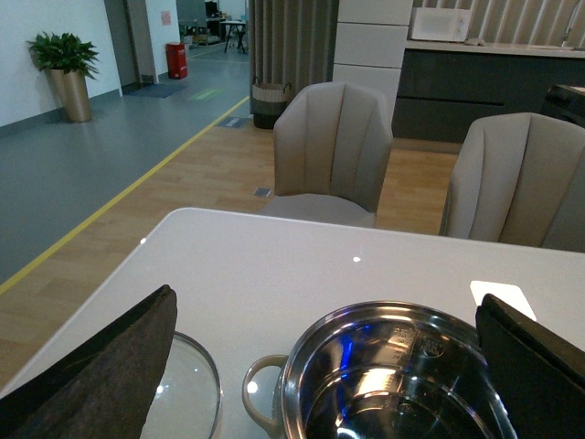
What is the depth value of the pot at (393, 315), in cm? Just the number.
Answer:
38.7
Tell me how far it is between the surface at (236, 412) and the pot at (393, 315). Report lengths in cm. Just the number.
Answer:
22.5
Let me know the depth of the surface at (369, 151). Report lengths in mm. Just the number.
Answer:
1421
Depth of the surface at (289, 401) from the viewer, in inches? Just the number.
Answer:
12.4
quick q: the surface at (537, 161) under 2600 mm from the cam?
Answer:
Yes.
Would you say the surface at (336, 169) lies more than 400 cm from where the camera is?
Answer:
No.
